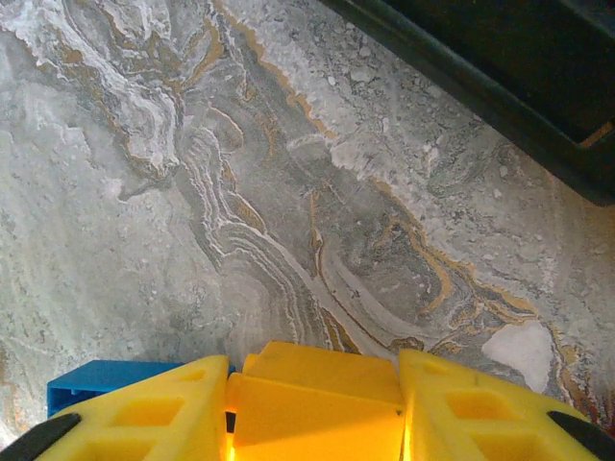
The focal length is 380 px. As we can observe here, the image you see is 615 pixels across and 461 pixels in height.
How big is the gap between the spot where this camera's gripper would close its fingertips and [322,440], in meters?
0.017

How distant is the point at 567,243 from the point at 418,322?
4.9 centimetres

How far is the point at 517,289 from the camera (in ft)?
0.363

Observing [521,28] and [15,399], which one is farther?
[15,399]

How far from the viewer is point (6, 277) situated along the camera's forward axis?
5.07 inches

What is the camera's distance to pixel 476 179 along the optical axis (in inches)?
4.42

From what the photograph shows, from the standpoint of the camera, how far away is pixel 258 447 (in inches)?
3.18

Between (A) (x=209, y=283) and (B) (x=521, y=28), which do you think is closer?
(B) (x=521, y=28)

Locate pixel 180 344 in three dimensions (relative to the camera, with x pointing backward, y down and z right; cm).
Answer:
(-12.2, 3.7, -4.2)

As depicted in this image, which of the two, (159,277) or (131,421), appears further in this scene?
(159,277)

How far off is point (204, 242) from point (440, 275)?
7.5cm

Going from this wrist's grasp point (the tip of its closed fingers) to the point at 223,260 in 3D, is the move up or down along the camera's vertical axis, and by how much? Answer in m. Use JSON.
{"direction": "up", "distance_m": 0.026}

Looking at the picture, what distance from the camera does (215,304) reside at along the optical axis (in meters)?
0.121

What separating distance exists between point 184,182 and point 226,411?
2.81 inches

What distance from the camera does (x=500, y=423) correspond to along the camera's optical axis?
0.197ft

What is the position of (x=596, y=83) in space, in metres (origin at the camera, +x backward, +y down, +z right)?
(-0.071, -0.028, 0.055)

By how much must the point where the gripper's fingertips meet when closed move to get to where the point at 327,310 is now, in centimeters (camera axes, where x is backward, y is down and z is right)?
(-2.4, -1.1, 0.5)

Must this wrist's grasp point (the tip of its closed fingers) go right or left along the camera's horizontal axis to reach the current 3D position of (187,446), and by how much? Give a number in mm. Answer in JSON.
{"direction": "left", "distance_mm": 22}

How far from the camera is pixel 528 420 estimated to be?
0.201 feet

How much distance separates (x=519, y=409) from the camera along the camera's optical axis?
6.6 cm

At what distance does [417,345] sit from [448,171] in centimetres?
5.4

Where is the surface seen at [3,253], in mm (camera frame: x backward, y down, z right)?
(-129, 8, -106)

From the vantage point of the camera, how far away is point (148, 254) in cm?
12.3

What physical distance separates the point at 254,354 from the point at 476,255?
0.072 meters

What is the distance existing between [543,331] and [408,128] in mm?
73
